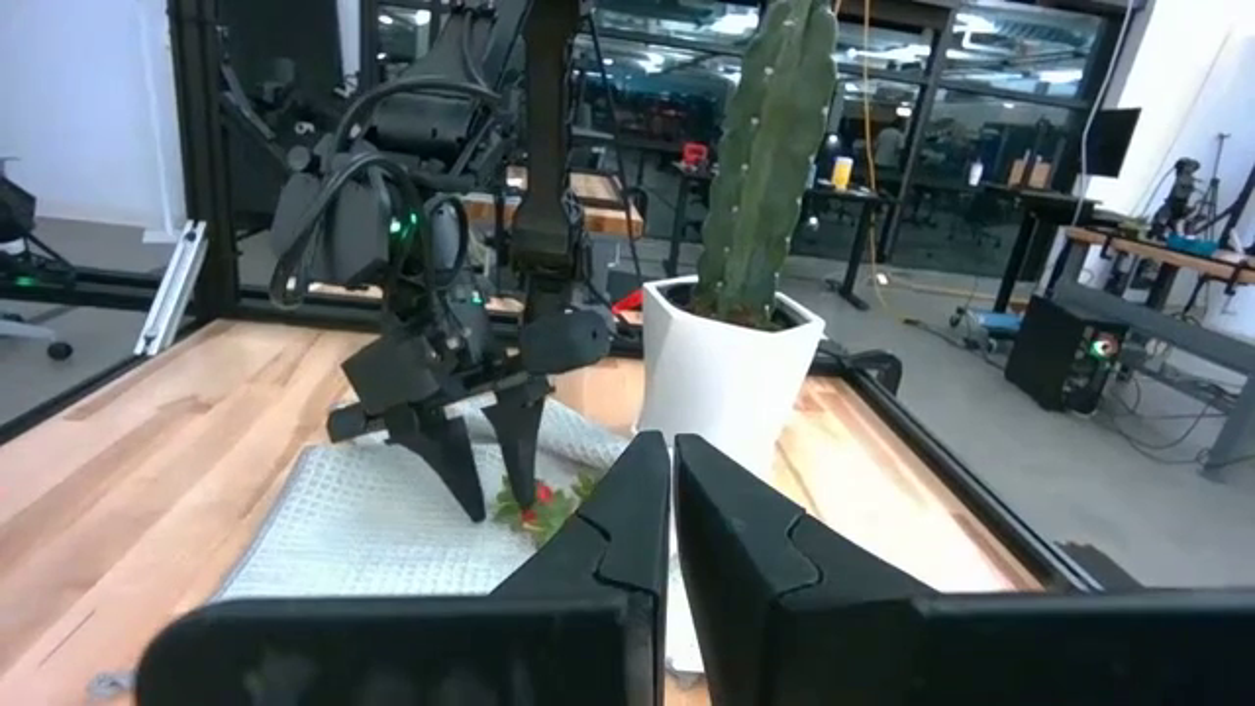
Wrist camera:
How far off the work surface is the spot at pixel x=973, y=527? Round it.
~0 inches
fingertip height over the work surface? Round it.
~9 inches
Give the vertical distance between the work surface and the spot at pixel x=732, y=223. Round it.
~8 inches
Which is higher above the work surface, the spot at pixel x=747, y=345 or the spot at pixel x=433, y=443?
the spot at pixel x=747, y=345
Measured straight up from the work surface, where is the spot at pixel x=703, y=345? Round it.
~5 inches
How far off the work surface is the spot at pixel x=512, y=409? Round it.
~4 inches
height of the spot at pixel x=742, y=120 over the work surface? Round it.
~11 inches
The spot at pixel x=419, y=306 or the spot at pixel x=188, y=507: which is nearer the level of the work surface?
the spot at pixel x=188, y=507
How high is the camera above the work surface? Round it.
~11 inches
